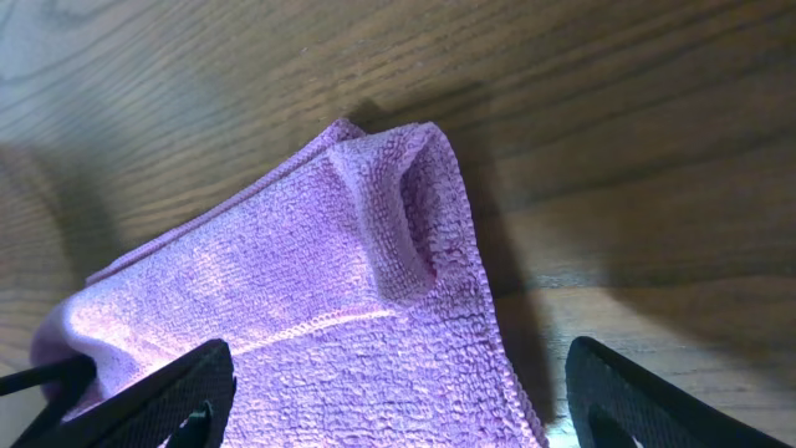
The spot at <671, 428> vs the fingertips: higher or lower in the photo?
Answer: The spot at <671, 428> is lower in the photo.
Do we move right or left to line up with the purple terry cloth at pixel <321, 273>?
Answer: Left, no doubt.
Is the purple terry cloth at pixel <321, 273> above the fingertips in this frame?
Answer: Yes.
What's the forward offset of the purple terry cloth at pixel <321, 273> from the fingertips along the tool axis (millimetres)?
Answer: It's 52 millimetres.
